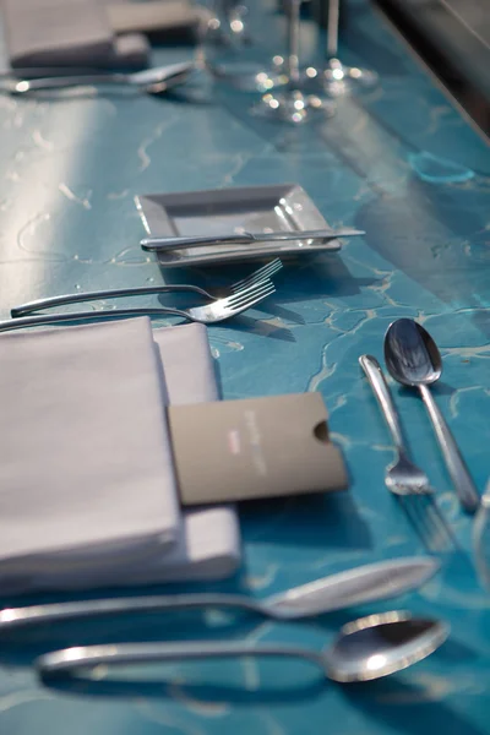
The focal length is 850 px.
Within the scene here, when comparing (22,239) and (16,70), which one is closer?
(22,239)

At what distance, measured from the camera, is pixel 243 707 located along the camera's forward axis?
441mm

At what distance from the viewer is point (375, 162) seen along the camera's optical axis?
3.49 ft

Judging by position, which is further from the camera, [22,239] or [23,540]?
[22,239]

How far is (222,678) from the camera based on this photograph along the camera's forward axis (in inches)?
17.8

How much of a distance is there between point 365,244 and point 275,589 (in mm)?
476

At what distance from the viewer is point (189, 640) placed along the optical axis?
1.55ft

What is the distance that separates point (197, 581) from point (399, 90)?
3.18ft

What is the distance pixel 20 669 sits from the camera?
461 millimetres

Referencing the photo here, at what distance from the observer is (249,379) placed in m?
0.69

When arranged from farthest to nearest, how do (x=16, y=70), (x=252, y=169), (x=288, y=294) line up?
(x=16, y=70)
(x=252, y=169)
(x=288, y=294)

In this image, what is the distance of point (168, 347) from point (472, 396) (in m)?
0.24

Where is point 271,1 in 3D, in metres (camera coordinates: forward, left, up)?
(1.62, -0.05, 0.70)

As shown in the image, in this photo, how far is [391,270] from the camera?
2.77ft

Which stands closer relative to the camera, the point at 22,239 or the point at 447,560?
the point at 447,560

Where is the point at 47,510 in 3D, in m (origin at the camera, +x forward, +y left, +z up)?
(0.52, 0.12, -0.09)

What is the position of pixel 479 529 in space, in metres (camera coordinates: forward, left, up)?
(0.46, -0.13, -0.09)

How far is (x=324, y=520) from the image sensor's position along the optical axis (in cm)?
55

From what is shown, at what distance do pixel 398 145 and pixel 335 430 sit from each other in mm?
601

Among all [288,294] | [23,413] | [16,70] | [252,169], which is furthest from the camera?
[16,70]

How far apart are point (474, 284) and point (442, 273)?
3 centimetres

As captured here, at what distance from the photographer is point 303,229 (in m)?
0.86

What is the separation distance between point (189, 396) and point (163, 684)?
9.3 inches
